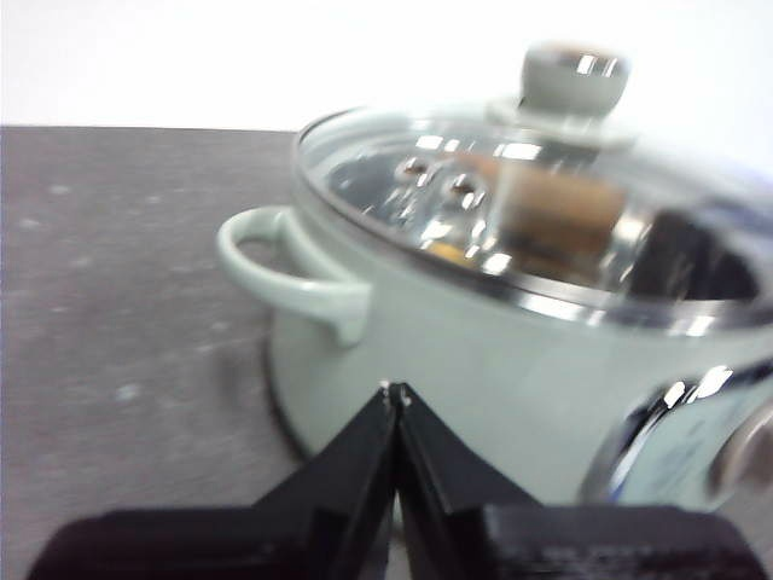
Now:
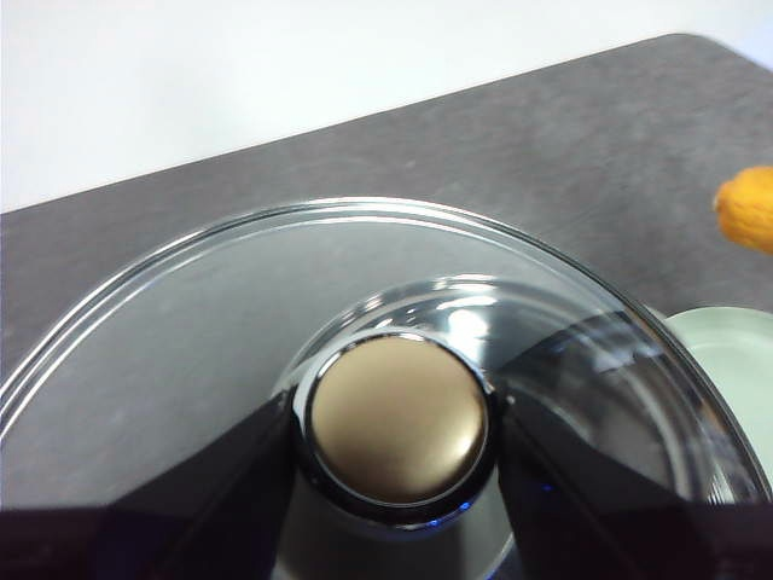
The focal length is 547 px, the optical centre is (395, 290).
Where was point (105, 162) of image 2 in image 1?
[110, 88]
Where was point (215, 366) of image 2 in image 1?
out of view
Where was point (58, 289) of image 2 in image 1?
[28, 167]
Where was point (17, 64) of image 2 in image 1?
out of view
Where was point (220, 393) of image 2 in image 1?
out of view
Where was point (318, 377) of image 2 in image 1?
moved
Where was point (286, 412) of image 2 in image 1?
on the gripper
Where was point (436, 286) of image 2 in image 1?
out of view
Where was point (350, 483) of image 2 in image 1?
moved
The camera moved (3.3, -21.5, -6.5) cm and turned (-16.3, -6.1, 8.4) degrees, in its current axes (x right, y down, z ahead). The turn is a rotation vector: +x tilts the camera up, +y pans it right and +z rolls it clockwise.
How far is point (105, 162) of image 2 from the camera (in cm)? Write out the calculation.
Same point in image 1: (110, 88)
Lens distortion: small
Without the rotation = (110, 88) rotated by (16.3, 6.1, -8.4) degrees = (105, -49)
Shift in y = -49 − 162 = -211 px
Pixels from centre = -49 − 290 = -339 px
Depth = (focal length × move down − pixels from centre × move ahead) ÷ shift = (547 × (-21.5) − (-339) × (-6.5)) ÷ (-211) = (-11760.5 − 2203.5) ÷ (-211) = -13964 ÷ (-211) = 66.2 cm
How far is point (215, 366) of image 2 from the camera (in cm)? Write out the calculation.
Same point in image 1: out of view, so can't triangulate
Depth ≈ 18.1 cm
